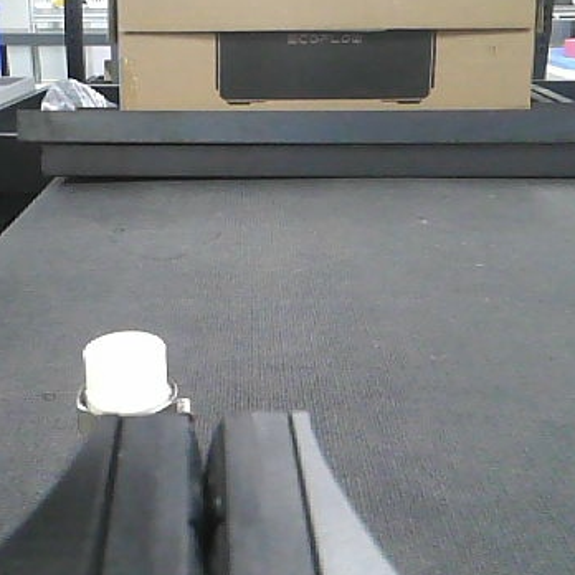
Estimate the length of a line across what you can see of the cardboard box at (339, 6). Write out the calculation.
True span ≈ 46.1 cm
Edge pixels: (111, 8), (536, 5)
Span in the image = sqrt((536 - 111)^2 + (8 - 5)^2) = 425 px
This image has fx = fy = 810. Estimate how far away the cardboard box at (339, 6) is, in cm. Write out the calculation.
Distance from the camera = focal length * true span / span in the image = 810 * 46.1 / 425 = 87.9 cm
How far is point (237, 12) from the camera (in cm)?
92.5
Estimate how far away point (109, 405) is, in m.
0.354
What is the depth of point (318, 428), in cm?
42.7
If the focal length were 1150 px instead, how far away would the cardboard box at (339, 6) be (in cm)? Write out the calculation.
Distance from the camera = focal length * true span / span in the image = 1150 * 46.1 / 425 = 124.7 cm
